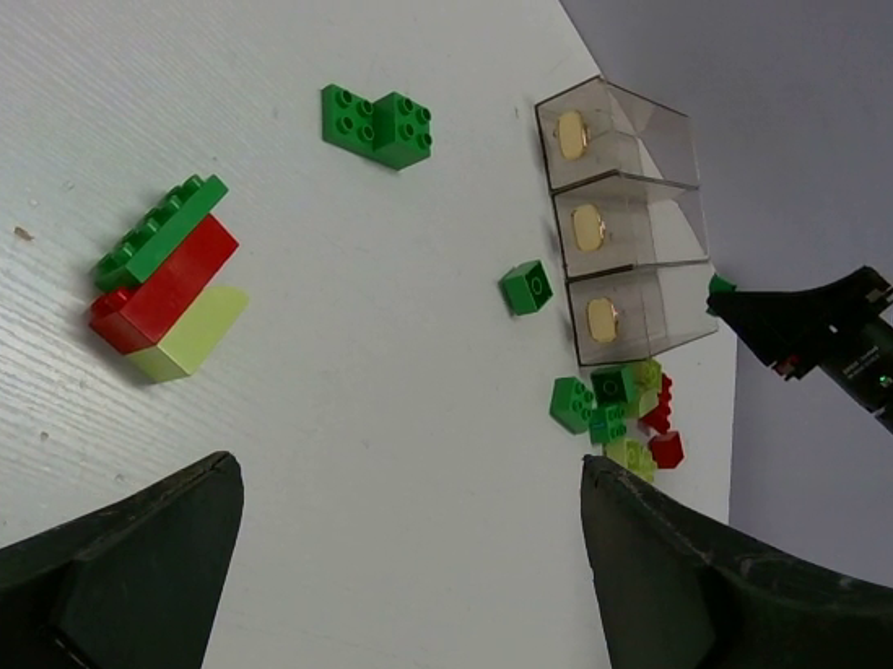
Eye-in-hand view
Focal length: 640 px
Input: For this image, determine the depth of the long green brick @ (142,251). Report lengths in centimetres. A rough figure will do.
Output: Approximately 25 centimetres.
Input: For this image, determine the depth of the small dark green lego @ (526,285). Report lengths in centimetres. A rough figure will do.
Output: Approximately 48 centimetres.
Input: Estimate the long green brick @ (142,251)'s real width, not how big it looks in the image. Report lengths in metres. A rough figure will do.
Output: About 0.02 metres, judging by the image.
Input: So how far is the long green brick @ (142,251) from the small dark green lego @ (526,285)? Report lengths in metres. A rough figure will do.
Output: ~0.30 metres
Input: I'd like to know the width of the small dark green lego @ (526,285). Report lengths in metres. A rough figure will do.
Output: Maybe 0.04 metres.
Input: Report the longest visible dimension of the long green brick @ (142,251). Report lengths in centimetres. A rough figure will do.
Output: around 7 centimetres
